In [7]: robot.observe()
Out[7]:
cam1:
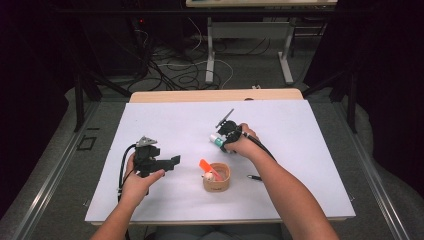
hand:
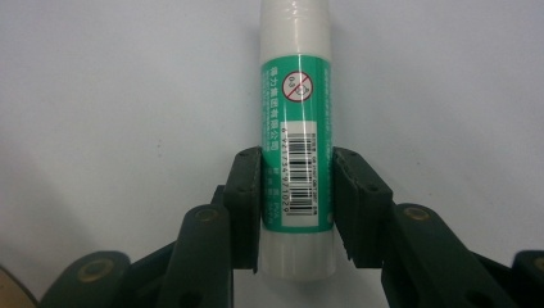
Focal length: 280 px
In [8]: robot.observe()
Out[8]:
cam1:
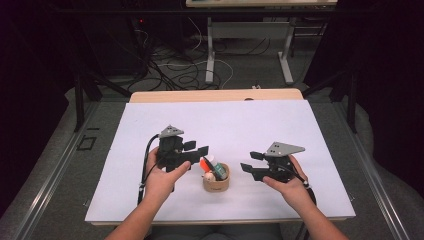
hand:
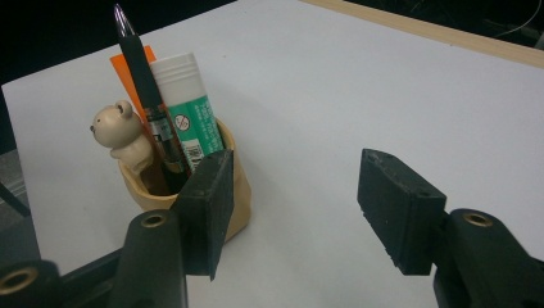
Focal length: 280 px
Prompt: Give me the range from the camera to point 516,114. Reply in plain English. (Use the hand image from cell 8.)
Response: The depth is 26.9 cm.

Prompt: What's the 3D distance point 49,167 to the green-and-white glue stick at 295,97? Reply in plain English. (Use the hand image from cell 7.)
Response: The distance is about 10.6 cm.

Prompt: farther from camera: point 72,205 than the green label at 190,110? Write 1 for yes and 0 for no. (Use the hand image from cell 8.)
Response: 1

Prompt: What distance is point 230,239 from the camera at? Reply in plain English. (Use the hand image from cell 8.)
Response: Its depth is about 20.5 cm.

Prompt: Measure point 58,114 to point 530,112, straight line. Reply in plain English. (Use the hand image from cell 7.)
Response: About 18.9 cm.

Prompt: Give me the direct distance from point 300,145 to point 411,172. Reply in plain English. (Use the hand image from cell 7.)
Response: Just about 5.6 cm.

